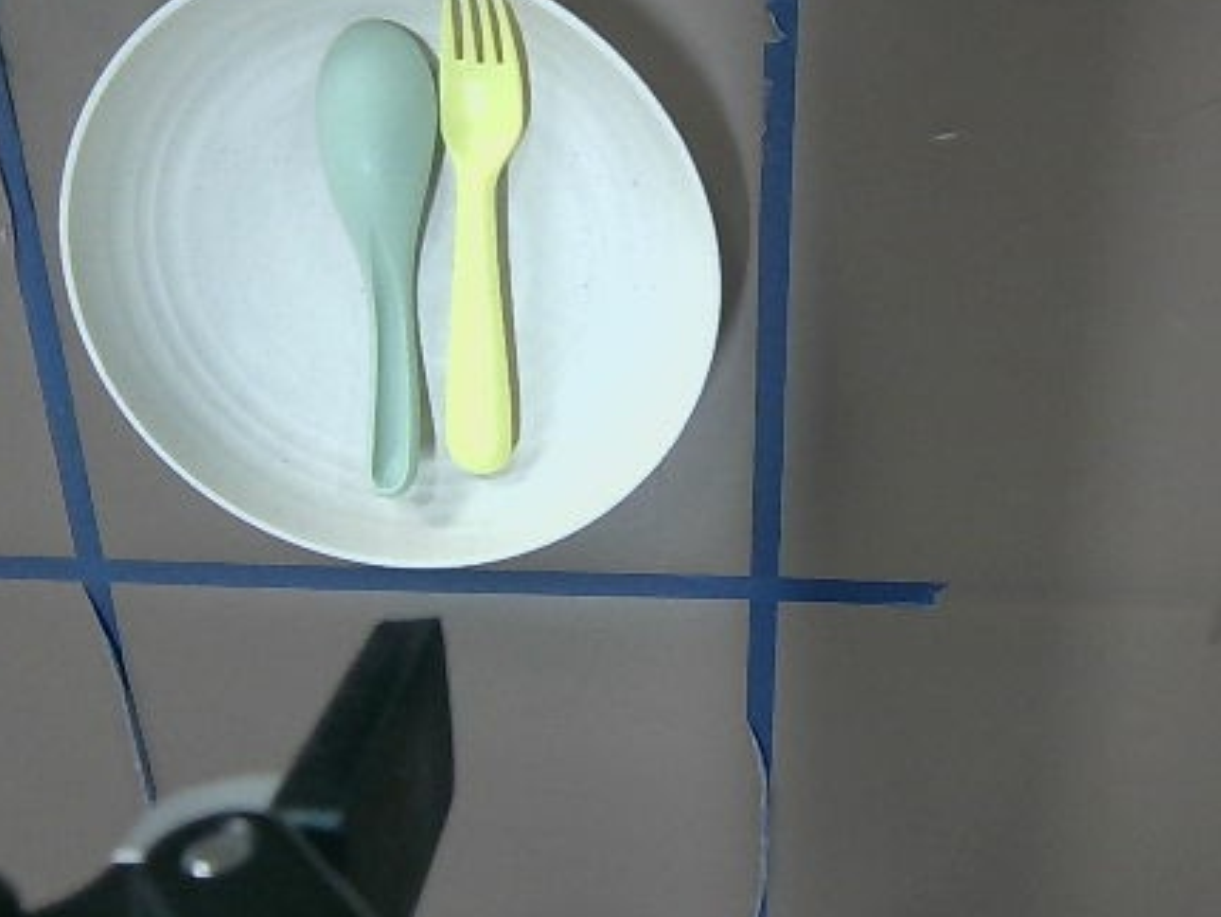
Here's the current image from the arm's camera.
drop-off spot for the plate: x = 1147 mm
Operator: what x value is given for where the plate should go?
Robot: 1147 mm
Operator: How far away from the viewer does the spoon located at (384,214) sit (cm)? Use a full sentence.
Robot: The camera is separated from the spoon located at (384,214) by 39.4 cm.
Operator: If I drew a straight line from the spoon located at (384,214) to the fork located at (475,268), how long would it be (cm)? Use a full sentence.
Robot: In the real scene, the spoon located at (384,214) and the fork located at (475,268) are separated by 3.1 cm, point to point.
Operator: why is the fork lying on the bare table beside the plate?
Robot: it isn't, the fork is actually on the plate.
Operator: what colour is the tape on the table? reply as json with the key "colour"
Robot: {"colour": "blue"}
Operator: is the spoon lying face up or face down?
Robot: face down
